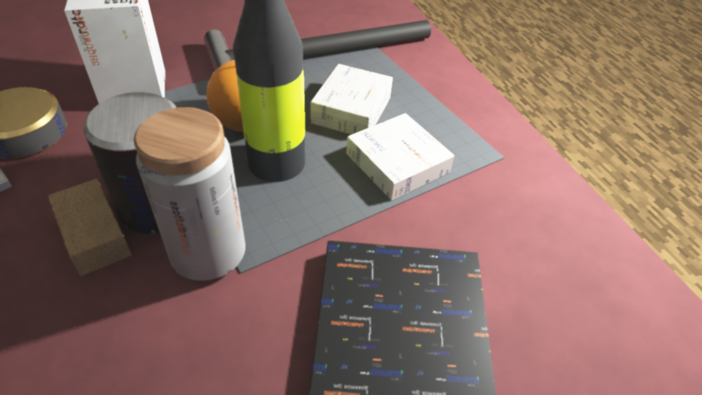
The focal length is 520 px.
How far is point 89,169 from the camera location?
0.536m

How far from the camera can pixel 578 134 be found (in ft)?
5.227

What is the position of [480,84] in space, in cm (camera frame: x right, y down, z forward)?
(16.7, -14.6, 67.5)

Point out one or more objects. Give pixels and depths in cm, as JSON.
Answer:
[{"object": "jar", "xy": [191, 190], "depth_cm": 36.5}, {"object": "box", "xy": [350, 99], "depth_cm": 58.4}]

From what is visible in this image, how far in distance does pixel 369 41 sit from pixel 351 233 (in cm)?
31.9

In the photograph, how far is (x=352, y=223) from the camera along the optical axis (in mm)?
501

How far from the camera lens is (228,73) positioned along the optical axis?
0.539 metres

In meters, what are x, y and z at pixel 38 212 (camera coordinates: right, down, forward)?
(-0.294, 0.014, 0.494)

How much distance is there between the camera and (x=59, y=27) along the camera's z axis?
2.369 ft

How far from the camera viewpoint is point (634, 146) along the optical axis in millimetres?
1567

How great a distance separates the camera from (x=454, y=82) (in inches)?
26.56

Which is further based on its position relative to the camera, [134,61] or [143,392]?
[134,61]

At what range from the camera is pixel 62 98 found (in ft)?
2.015

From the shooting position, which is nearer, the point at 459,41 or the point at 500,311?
the point at 500,311

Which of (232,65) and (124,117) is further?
(232,65)

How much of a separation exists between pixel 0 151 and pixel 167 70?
0.705 ft

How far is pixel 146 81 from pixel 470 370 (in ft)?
1.490

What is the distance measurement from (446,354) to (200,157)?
23.0 centimetres
